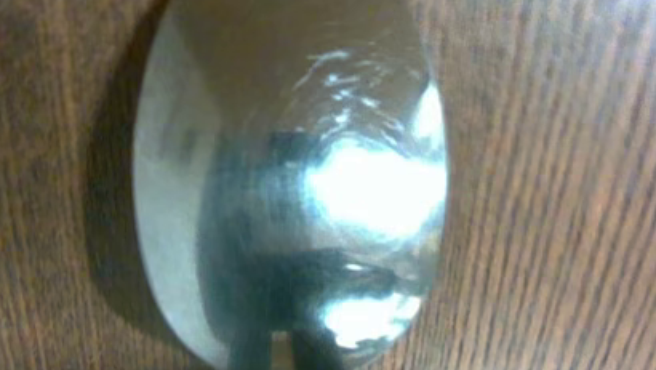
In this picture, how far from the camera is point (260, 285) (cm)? 7.7 centimeters
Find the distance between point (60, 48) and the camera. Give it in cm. 7.0 centimeters
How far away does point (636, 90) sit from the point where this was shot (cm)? 8.2 centimeters
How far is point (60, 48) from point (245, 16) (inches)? 1.1 inches
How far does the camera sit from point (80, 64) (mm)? 71 millimeters
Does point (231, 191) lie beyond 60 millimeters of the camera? Yep
